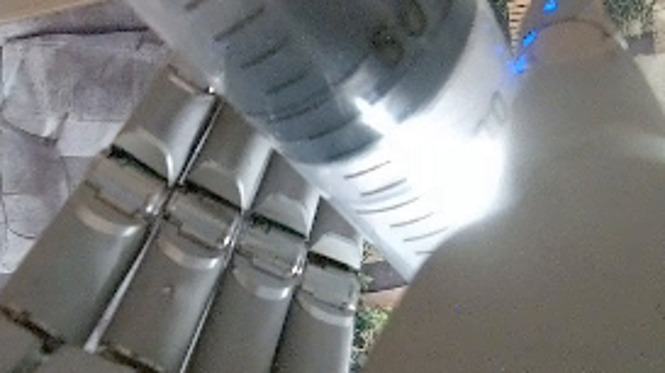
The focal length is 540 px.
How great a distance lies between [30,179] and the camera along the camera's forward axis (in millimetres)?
519

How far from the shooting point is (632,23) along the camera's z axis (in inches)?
25.55

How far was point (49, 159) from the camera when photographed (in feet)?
1.717

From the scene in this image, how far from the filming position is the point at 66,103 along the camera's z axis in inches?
20.68

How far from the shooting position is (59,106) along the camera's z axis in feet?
1.719

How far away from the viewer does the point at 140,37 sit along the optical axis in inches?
21.46

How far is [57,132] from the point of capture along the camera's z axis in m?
0.524

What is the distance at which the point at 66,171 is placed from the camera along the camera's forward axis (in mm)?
527
